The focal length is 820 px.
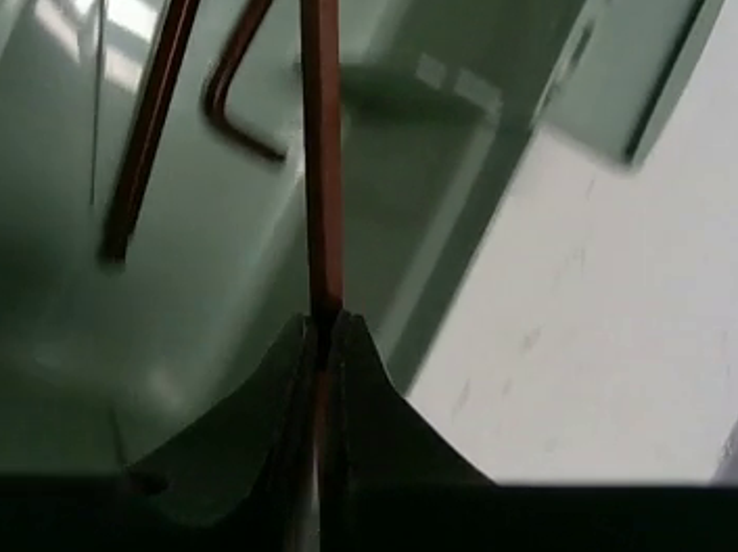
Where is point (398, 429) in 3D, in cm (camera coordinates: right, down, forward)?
(0.3, 1.7, 9.3)

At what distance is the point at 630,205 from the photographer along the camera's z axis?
16.00 inches

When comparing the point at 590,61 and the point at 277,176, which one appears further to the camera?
the point at 277,176

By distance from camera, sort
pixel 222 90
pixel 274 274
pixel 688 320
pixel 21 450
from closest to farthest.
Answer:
pixel 21 450, pixel 222 90, pixel 274 274, pixel 688 320

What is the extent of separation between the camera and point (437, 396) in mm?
384

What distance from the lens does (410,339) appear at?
0.824ft

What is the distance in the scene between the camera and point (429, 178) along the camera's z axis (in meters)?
0.268

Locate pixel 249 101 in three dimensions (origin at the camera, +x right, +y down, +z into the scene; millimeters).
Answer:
(-45, -67, 309)

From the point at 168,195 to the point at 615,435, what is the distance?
272 millimetres

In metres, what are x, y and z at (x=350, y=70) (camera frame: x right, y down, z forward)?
(-0.007, -0.073, 0.289)

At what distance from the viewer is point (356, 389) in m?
0.106

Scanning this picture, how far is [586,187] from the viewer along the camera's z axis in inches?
15.45

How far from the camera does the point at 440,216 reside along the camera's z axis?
25.7 centimetres

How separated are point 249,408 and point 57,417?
20.3cm

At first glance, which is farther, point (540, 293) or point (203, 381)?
point (540, 293)

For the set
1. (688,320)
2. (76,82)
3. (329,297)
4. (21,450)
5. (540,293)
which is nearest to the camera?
(329,297)

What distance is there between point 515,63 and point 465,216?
5.0 centimetres

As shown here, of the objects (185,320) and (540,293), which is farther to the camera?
(540,293)

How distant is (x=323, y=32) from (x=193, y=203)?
0.637ft

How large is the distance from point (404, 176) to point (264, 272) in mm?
80

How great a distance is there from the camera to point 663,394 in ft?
1.470

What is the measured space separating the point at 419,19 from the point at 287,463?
0.256 m

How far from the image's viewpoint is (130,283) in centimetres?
30.9
